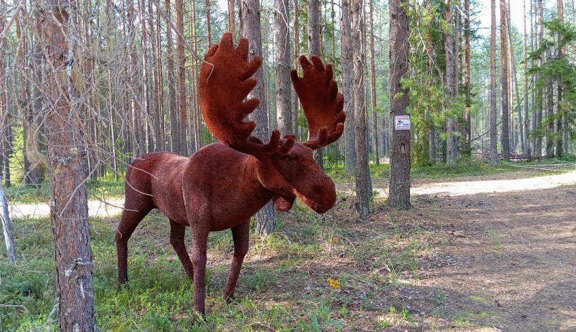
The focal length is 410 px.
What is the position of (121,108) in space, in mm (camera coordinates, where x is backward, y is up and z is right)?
(-2494, 352, -1009)

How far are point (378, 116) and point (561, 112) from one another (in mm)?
28240

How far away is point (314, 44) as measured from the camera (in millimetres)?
12742

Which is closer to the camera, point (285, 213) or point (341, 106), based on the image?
point (341, 106)

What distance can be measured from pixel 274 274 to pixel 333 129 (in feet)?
8.76

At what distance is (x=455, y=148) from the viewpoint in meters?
20.0

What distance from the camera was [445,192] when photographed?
1219 centimetres

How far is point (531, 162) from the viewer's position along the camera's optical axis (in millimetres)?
23000

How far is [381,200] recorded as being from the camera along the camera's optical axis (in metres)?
9.41

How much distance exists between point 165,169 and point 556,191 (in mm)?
10897

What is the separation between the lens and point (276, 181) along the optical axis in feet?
11.0

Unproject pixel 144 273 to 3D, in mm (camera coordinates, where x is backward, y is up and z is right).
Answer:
(-5367, -1402, -1880)

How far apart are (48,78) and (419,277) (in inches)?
183

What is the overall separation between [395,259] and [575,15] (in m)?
43.4

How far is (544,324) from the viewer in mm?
4074

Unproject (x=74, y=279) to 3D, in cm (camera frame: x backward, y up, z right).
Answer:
(-302, -83, -157)

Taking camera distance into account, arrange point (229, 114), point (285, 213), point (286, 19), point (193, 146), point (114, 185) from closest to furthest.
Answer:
1. point (229, 114)
2. point (286, 19)
3. point (285, 213)
4. point (114, 185)
5. point (193, 146)

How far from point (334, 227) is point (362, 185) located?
115 centimetres

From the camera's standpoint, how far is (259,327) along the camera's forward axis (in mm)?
3939

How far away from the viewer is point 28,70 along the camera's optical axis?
103 inches

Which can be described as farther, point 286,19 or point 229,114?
point 286,19

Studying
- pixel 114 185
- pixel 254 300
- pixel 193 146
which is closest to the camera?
pixel 254 300
